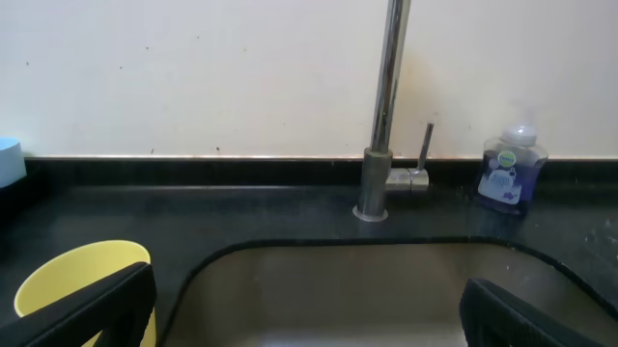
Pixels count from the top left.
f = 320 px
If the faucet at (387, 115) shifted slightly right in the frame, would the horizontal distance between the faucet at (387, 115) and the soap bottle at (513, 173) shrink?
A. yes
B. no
A
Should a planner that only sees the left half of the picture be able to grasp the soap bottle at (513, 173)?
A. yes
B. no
B
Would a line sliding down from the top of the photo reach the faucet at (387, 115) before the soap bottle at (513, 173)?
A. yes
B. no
A
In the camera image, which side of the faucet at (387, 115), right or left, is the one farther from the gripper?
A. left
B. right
B
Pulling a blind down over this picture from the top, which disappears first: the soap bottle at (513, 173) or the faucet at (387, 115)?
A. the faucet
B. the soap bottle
A
